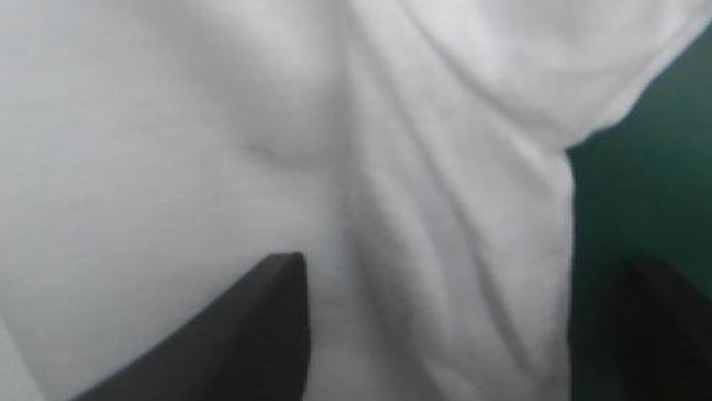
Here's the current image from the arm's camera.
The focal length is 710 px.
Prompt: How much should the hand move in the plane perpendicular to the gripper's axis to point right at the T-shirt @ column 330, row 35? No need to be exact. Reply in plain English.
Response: Adjust 22mm left and 46mm up.

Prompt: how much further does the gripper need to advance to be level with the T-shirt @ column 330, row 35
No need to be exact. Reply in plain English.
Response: Something like 9mm.

